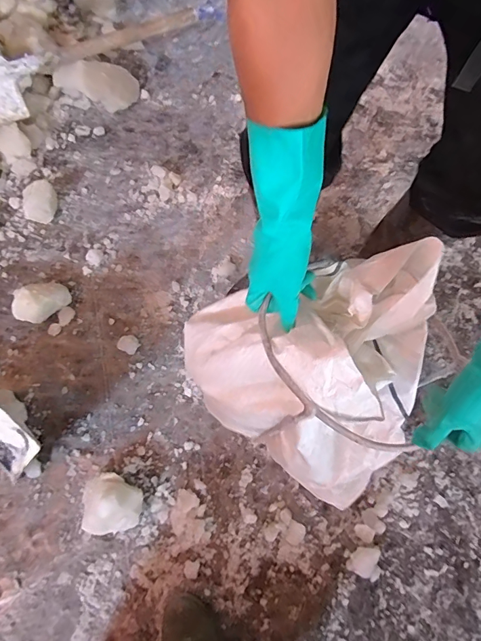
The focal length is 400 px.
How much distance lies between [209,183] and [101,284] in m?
0.399

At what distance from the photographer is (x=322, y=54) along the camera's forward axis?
355 mm

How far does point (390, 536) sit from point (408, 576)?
0.075 m

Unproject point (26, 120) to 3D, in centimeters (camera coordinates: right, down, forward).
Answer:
(-59.6, -55.4, 111.1)

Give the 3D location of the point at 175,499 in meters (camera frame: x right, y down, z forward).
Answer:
(-0.134, 0.372, 0.830)

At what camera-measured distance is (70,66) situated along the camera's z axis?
108.2cm

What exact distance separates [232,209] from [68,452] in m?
0.701

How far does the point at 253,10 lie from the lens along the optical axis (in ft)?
1.028

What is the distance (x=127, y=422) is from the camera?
0.883m

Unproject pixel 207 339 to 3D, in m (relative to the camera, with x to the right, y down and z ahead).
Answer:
(-0.051, 0.030, 0.625)

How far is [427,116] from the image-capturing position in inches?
48.14

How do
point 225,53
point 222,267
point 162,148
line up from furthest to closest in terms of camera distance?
point 225,53
point 162,148
point 222,267

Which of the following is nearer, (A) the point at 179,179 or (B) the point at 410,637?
(B) the point at 410,637

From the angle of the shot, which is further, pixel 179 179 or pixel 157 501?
pixel 179 179

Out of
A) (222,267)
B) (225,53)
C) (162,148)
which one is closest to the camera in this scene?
(222,267)

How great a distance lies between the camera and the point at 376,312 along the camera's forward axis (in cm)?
53.6

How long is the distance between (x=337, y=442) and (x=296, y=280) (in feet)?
1.077

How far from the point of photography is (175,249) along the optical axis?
3.380 feet

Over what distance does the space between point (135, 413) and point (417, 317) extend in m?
0.629

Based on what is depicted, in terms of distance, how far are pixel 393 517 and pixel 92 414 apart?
0.677 metres

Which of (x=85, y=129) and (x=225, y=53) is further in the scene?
(x=225, y=53)

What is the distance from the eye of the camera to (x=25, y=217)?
3.442ft

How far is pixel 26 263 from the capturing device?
102.0 centimetres
